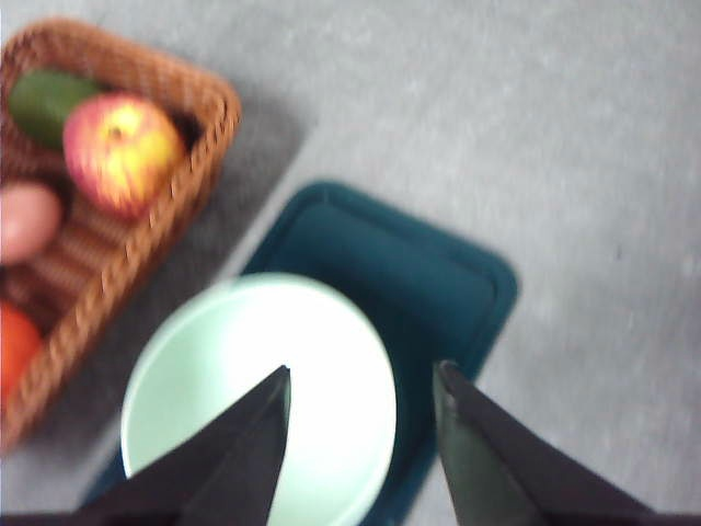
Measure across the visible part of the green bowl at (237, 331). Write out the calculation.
Physical size ≈ 13.1 cm
Edges: (144, 352), (393, 437)
Size in the image = √((393 - 144)² + (437 - 352)²) = 263 px
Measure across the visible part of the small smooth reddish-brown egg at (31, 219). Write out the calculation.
Physical size ≈ 4.8 cm
Edges: (31, 182), (31, 256)
Size in the image = 256 - 182 = 74 px
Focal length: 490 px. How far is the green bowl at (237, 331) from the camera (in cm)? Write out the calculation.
Depth = focal length × physical size / size in the image = 490 × 13.1 / 263 = 24.4 cm
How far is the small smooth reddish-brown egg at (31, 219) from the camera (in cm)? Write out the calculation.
Depth = focal length × physical size / size in the image = 490 × 4.8 / 74 = 31.8 cm
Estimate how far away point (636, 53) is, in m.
0.350
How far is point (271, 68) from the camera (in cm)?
38.6
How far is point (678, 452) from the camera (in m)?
0.263
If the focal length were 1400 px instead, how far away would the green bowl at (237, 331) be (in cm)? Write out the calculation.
Depth = focal length × physical size / size in the image = 1400 × 13.1 / 263 = 69.7 cm
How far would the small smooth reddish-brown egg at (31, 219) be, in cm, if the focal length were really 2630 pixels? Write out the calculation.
Depth = focal length × physical size / size in the image = 2630 × 4.8 / 74 = 170.6 cm
